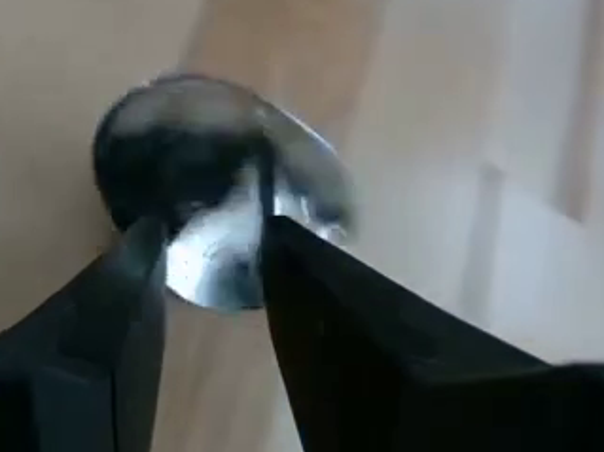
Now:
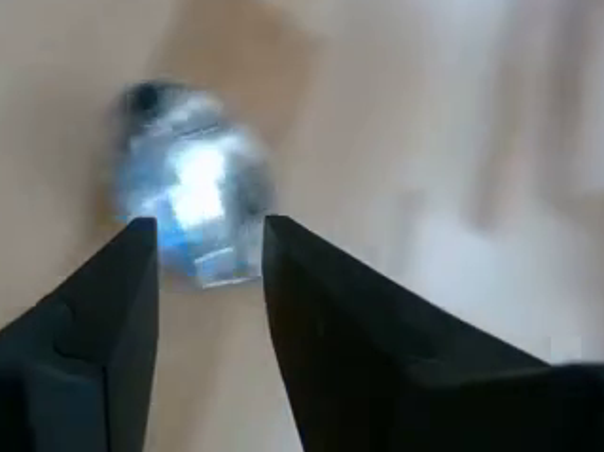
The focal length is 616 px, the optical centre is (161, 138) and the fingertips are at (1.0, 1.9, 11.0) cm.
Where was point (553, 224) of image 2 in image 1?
out of view
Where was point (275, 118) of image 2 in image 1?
[339, 85]
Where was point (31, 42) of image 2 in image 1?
[47, 1]
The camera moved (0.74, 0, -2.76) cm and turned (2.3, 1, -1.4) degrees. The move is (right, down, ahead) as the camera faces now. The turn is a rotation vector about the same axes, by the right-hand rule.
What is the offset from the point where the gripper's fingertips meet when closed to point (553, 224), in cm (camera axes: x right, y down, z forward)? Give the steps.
Match in image 1: out of view, so can't triangulate
Depth ≈ 22.6 cm
Right of the camera ≈ 14.6 cm
Down from the camera ≈ 3.2 cm
From the fingertips = (right, down, depth) - fingertips = (14.6, 3.2, 22.6) - (1.0, 1.9, 11.0) = (13.6, 1.3, 11.6) cm
Would the fingertips close on that exact spot? no
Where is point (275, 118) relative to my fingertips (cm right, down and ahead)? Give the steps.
Match in image 1: (339, 85)
Lens distortion: small
With the camera's turn undone = (339, 85) rotated by (-2.3, -1, 1.4) degrees = (328, 114)
Disparity in x = 328 - 275 = 53 px
Pixels from centre = 328 - 161 = 167 px
Depth = (focal length · move right - pixels from centre · move ahead) / disparity = (616 · 0.74 - 167 · (-2.76)) / 53 = (455.84 - (-460.92)) / 53 = 916.76 / 53 = 17.3 cm
Right of the camera = (x - centre x) · depth / focal length = (275 - 161) · 17.3 / 616 = 3.2 cm
Down from the camera = (y - centre y) · depth / focal length = (118 - 138) · 17.3 / 616 = -0.6 cm
From the fingertips = (right, down, depth) - fingertips = (3.2, -0.6, 17.3) - (1.0, 1.9, 11.0) = (2.2, -2.5, 6.3) cm
Would the fingertips close on that exact spot? no
